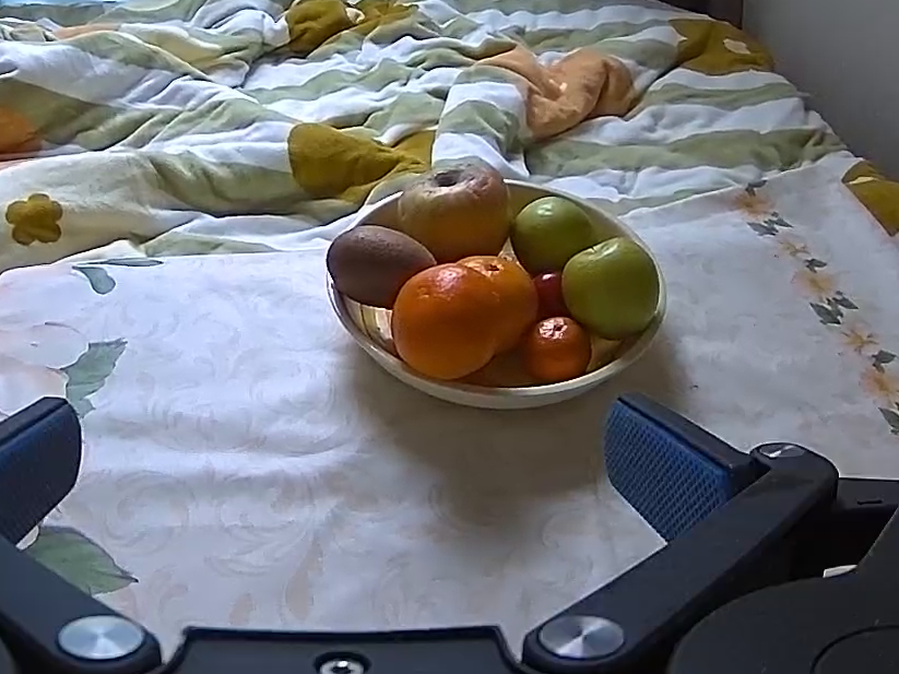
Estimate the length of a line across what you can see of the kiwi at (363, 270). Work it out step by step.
True size ≈ 4.5 cm
Opposite edges: (341, 292), (403, 234)
Apparent size = sqrt((403 - 341)^2 + (292 - 234)^2) = 85 px
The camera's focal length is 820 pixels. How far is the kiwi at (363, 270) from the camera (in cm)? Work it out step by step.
Depth = focal length * true size / apparent size = 820 * 4.5 / 85 = 43.4 cm
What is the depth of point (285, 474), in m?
0.386
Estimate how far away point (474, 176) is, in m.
0.483
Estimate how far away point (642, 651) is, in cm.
6.0
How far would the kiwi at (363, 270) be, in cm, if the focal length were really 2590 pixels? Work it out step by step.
Depth = focal length * true size / apparent size = 2590 * 4.5 / 85 = 137.1 cm
